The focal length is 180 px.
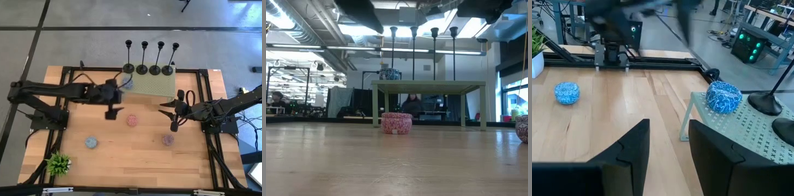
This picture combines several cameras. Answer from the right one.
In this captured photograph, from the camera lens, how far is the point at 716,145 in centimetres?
7.2

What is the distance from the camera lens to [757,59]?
3492 millimetres

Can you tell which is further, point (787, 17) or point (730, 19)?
point (730, 19)

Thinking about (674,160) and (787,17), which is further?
(787,17)

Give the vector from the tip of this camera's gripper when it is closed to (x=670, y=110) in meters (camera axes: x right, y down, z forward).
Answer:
(0.017, 0.019, 0.420)

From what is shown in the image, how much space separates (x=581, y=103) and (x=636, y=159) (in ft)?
1.525

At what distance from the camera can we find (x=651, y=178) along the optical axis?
1.148 feet

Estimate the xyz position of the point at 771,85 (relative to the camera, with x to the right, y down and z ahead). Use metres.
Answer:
(1.658, -0.198, 2.781)

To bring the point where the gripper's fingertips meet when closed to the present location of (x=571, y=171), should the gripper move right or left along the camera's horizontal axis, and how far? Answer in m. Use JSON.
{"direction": "left", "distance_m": 0.023}

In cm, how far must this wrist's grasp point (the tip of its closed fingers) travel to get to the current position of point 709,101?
23.7

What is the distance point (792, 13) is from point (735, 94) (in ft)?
11.976

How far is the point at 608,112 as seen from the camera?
47.0cm

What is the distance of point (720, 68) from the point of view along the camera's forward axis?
2.924 metres

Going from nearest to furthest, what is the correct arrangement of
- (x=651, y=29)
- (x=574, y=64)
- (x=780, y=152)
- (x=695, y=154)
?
(x=695, y=154)
(x=780, y=152)
(x=574, y=64)
(x=651, y=29)

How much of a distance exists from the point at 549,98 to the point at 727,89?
44.9cm

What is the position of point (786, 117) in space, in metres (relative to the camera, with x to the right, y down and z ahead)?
(0.250, 0.039, 0.369)

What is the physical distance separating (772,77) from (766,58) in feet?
2.785

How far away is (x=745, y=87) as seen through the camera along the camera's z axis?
255.0 cm

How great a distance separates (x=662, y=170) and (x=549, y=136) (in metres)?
0.258

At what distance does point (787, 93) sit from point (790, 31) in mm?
1153

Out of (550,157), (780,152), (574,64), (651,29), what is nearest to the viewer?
(780,152)

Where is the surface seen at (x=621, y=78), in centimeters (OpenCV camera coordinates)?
(-14.7, -7.0, 61.5)

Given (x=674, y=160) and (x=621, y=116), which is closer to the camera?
(x=674, y=160)

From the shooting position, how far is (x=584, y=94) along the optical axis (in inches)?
20.03

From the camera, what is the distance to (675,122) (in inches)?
19.40

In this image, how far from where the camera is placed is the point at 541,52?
51.4cm

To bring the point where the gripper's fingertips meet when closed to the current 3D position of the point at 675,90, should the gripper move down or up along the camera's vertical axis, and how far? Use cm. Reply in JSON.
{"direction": "up", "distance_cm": 4.3}
